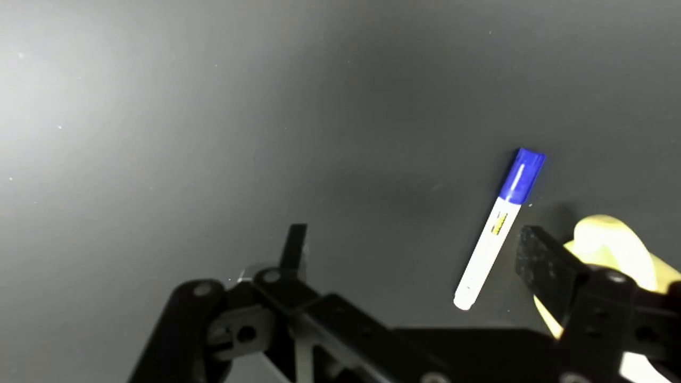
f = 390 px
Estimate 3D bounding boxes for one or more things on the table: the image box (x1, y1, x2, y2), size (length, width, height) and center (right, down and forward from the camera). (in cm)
1. white marker blue cap: [499, 148, 545, 205], [3.6, 1.7, 1.6], [12.3, -1.1, 26.9] cm

